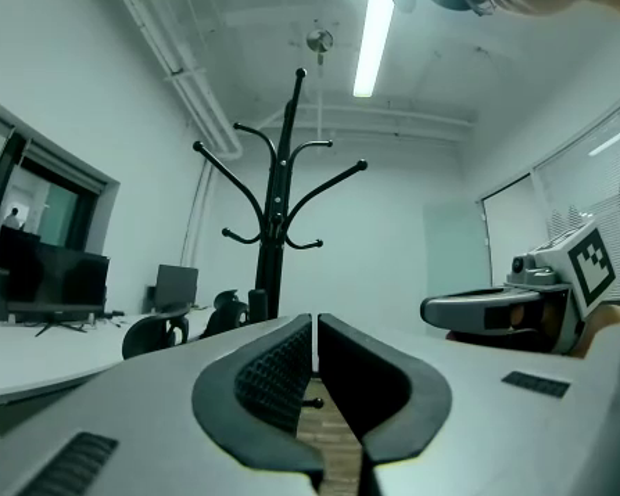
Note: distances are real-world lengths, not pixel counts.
Distance (the point at (171, 166), the point at (211, 139)): 0.73 metres
the point at (307, 299) z distance from camera: 2.59 metres
range the point at (436, 309) to the point at (307, 299): 2.50 metres
the point at (279, 86) z distance from camera: 2.32 metres
the point at (444, 198) camera distance: 2.71 metres
